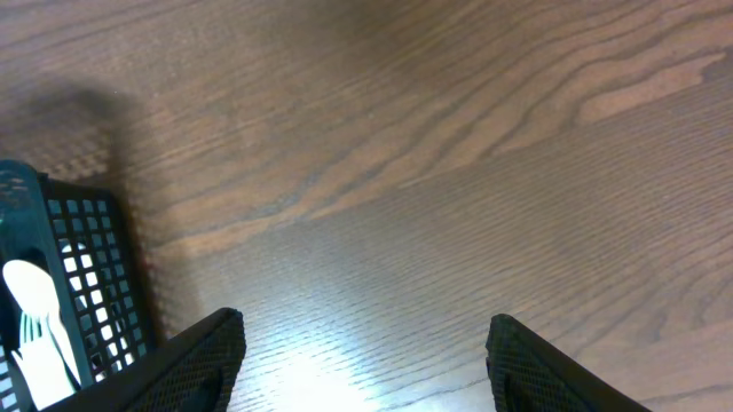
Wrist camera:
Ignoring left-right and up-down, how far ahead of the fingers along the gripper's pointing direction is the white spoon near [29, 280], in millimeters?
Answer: 160mm
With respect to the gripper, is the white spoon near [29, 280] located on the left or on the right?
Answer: Left
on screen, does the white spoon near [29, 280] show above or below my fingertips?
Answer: Above
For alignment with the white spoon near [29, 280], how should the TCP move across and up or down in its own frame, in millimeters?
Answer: Left 258mm / down 100mm
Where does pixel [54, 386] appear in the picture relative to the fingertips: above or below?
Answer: Below
